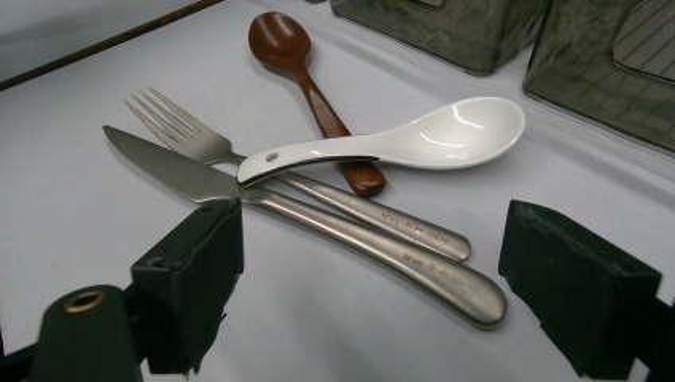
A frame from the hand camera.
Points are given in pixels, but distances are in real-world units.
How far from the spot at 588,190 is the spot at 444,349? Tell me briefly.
Close to 3.8 inches.
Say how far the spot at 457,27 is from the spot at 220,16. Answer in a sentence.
That's roughly 8.4 inches.
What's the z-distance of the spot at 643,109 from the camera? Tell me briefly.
About 6.0 inches.
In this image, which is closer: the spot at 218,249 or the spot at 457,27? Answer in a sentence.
The spot at 218,249 is closer to the camera.
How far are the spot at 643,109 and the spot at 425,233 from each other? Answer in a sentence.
It's about 4.5 inches.
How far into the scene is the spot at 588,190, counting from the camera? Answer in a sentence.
Its depth is about 5.9 inches.
